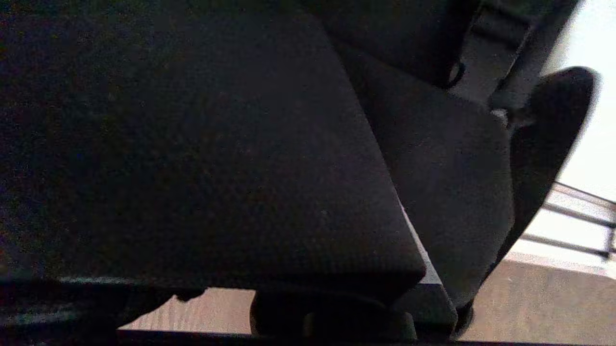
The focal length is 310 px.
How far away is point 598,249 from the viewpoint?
41.7cm

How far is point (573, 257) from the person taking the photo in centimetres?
40.7

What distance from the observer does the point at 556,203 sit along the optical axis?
0.372 metres

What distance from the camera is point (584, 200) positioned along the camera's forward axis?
0.391m

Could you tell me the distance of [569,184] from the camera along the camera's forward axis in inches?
14.67

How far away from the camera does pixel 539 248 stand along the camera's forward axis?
1.250 ft
